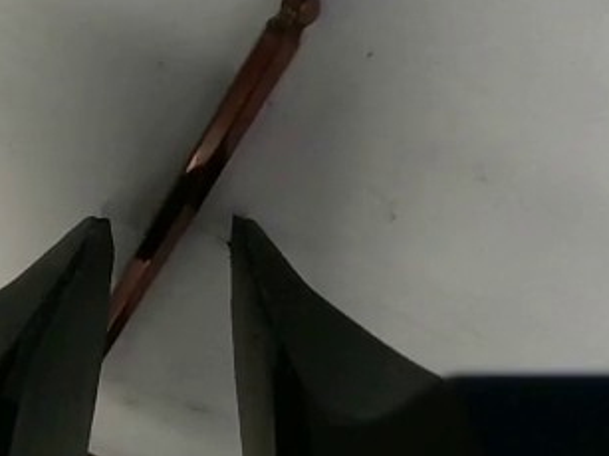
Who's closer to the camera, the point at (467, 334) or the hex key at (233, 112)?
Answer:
The hex key at (233, 112).
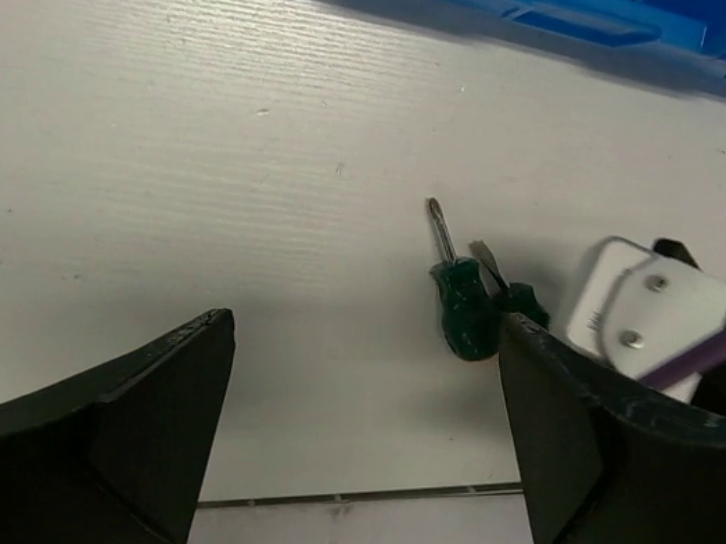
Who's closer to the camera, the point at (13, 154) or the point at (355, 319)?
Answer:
The point at (13, 154).
